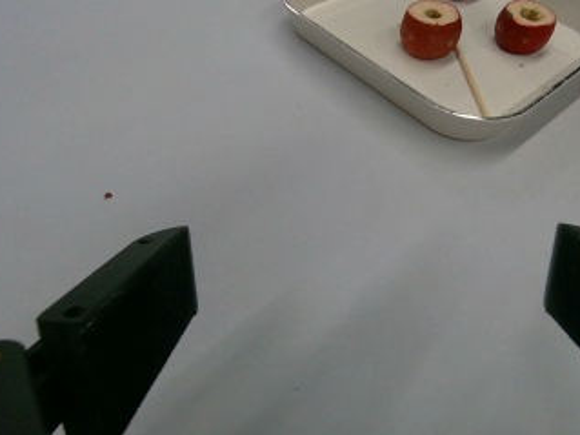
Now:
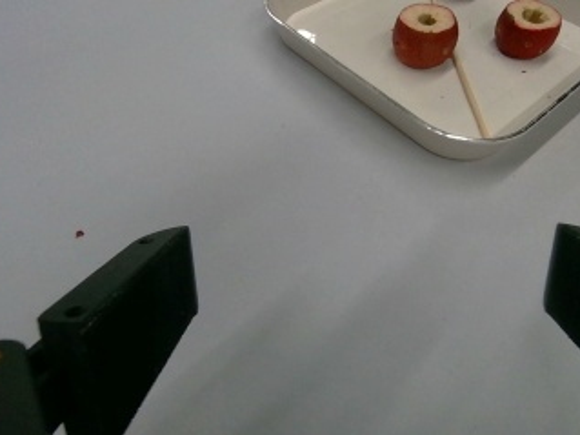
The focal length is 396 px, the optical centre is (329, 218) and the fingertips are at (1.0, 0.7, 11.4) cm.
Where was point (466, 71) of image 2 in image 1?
[468, 63]
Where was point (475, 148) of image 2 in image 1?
[479, 127]
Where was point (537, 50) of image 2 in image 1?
[533, 45]
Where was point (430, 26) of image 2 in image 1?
[435, 19]
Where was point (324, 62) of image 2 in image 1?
[338, 49]
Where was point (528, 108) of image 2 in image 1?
[525, 96]
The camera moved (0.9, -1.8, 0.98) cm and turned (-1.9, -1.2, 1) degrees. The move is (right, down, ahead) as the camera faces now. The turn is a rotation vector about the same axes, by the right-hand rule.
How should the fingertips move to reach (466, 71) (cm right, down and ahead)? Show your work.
In image 1: (468, 63)
Lens distortion: small
With the camera's turn undone = (468, 63) rotated by (1.9, 1.2, -1) degrees = (476, 44)
Shift in y = 44 - 71 = -27 px
Pixels from centre = 44 - 218 = -174 px
Depth = (focal length * move down - pixels from centre * move ahead) / shift = (396 * (-1.8) - (-174) * 0.98) / (-27) = (-712.8 - (-170.52)) / (-27) = -542.28 / (-27) = 20.1 cm
Right of the camera = (x - centre x) * depth / focal length = (466 - 329) * 20.1 / 396 = 7.0 cm
Down from the camera = (y - centre y) * depth / focal length = (71 - 218) * 20.1 / 396 = -7.5 cm
From the fingertips = (right, down, depth) - fingertips = (7.0, -7.5, 20.1) - (1.0, 0.7, 11.4) = (6.0, -8.2, 8.7) cm
Would closing now pinch that exact spot? no
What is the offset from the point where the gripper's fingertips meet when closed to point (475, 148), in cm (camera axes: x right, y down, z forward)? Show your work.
In image 1: (479, 127)
Lens distortion: small
With the camera's turn undone = (479, 127) rotated by (1.9, 1.2, -1) degrees = (488, 110)
Shift in y = 110 - 148 = -38 px
Pixels from centre = 110 - 218 = -108 px
Depth = (focal length * move down - pixels from centre * move ahead) / shift = (396 * (-1.8) - (-108) * 0.98) / (-38) = (-712.8 - (-105.84)) / (-38) = -606.96 / (-38) = 16.0 cm
Right of the camera = (x - centre x) * depth / focal length = (475 - 329) * 16.0 / 396 = 5.9 cm
Down from the camera = (y - centre y) * depth / focal length = (148 - 218) * 16.0 / 396 = -2.8 cm
From the fingertips = (right, down, depth) - fingertips = (5.9, -2.8, 16.0) - (1.0, 0.7, 11.4) = (4.9, -3.5, 4.6) cm
Would closing now pinch that exact spot? no
